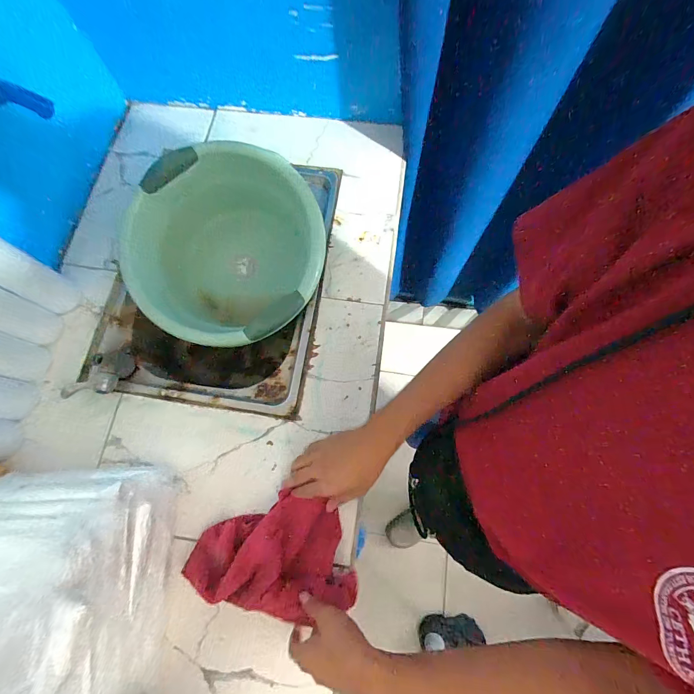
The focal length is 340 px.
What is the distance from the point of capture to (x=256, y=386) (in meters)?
0.57

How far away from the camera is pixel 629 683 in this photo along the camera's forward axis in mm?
278

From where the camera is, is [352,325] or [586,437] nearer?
[586,437]

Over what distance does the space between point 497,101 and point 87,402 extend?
2.803 feet

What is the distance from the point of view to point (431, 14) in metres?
0.40

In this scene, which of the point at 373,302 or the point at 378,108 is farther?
the point at 378,108

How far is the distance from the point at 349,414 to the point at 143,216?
0.52 metres

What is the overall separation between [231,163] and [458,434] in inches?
22.59

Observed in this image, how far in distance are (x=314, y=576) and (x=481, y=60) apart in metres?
0.72

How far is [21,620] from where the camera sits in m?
0.30

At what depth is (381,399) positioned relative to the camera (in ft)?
4.31

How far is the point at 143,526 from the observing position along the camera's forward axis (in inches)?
16.66

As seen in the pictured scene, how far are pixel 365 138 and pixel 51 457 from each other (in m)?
0.79

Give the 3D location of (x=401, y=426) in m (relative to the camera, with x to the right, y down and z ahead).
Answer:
(0.068, 0.100, 0.430)

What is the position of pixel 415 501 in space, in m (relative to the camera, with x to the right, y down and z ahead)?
(0.089, 0.201, 0.445)

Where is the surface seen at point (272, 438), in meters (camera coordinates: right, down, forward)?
(-0.116, 0.142, 0.528)

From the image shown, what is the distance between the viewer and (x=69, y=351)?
583 millimetres

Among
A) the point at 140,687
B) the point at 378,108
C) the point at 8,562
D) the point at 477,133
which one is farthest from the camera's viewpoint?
the point at 378,108

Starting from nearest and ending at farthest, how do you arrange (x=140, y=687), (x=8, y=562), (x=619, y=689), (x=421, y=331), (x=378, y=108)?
(x=619, y=689) → (x=8, y=562) → (x=140, y=687) → (x=378, y=108) → (x=421, y=331)

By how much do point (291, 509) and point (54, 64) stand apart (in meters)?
0.91

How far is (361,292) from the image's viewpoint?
1.948 ft

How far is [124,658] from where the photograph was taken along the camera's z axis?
0.38 meters
